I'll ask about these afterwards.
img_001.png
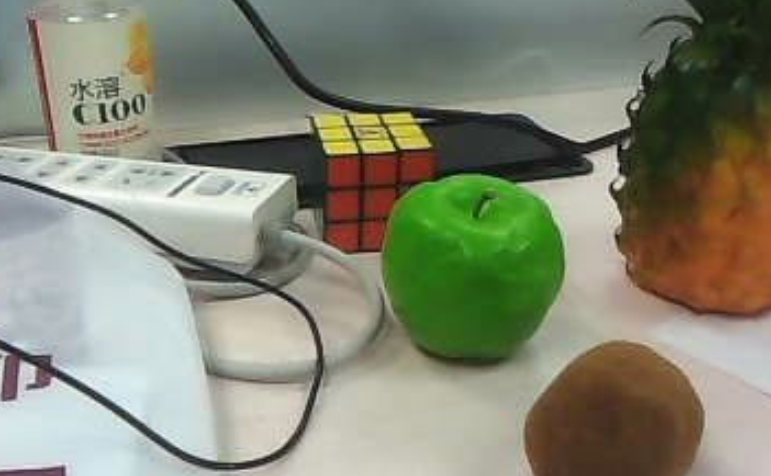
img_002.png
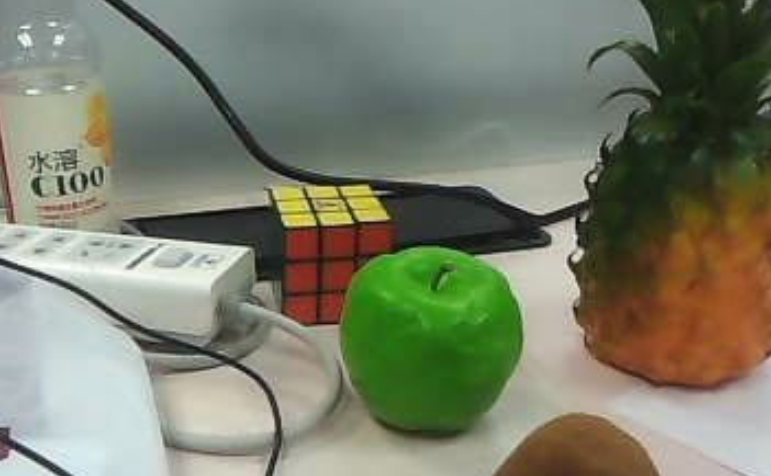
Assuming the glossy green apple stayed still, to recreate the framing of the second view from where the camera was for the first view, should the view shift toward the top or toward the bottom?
toward the top

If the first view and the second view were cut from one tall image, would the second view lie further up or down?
up

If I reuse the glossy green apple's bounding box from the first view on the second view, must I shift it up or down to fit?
down

